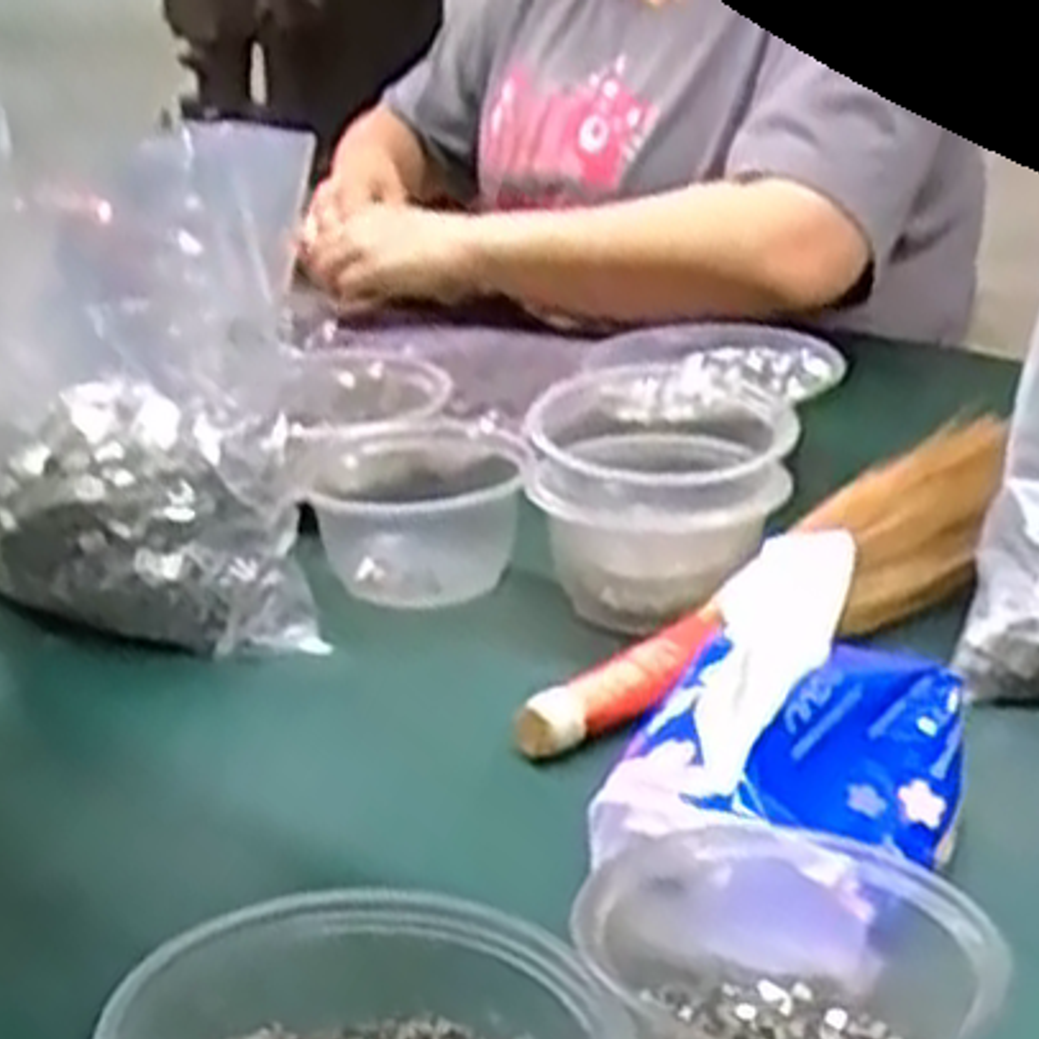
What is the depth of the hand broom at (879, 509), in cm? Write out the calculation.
Opposite edges: (518, 751), (1001, 471)
Physical size: about 24.1 cm
Size in the image = sqrt((1001 - 518)^2 + (751 - 471)^2) = 558 px
Focal length: about 1810 px
Depth = focal length * physical size / size in the image = 1810 * 24.1 / 558 = 78.2 cm
